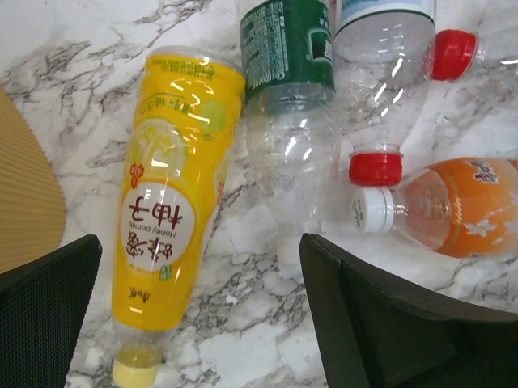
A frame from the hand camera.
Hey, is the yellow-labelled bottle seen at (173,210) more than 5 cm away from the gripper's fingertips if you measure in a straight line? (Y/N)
Y.

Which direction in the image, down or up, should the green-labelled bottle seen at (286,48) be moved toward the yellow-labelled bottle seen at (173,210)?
Down.

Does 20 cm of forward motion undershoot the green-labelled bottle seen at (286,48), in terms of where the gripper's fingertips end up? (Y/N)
N.

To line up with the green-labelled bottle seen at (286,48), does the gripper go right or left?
Right.

